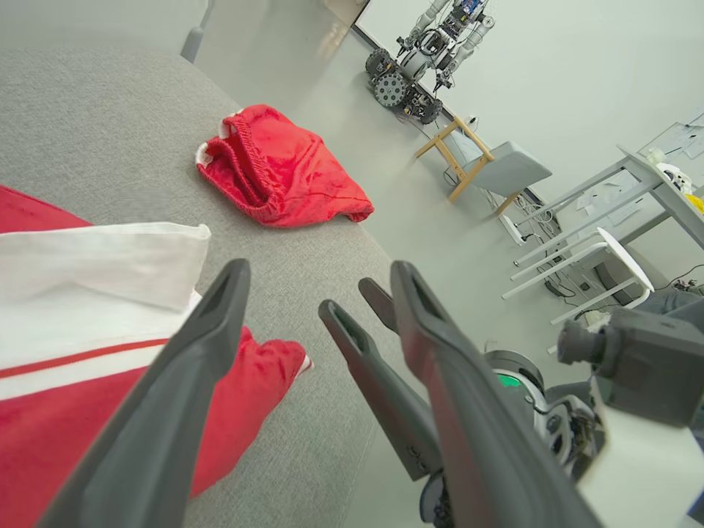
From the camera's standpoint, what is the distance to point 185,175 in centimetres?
28.9

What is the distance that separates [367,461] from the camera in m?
0.267

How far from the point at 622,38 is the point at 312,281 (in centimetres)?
353.2

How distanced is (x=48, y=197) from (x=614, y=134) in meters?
3.698

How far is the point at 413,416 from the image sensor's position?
143mm

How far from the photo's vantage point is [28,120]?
0.217 metres

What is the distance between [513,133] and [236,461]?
3501 mm

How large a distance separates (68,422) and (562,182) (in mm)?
3663

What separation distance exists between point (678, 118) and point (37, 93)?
3796 millimetres

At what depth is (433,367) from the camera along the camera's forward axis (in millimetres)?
80

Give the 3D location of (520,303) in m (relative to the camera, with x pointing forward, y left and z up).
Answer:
(2.210, -0.970, -0.223)

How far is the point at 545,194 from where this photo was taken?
3.271 metres

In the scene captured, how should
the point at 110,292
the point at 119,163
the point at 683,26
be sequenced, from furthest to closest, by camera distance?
1. the point at 683,26
2. the point at 119,163
3. the point at 110,292

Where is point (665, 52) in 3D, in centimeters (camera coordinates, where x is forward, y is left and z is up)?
(265.3, -224.4, 151.5)

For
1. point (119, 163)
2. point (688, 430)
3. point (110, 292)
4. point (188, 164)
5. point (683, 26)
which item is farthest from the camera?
point (683, 26)

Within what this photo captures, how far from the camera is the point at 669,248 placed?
8.720 feet

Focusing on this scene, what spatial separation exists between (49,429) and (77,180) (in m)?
0.163

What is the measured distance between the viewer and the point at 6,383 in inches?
5.00

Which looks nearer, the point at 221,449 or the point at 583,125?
the point at 221,449

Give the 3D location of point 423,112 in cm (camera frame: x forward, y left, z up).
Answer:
(306.9, -60.0, 128.7)

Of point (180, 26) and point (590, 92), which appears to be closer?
point (180, 26)

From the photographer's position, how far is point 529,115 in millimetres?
3105
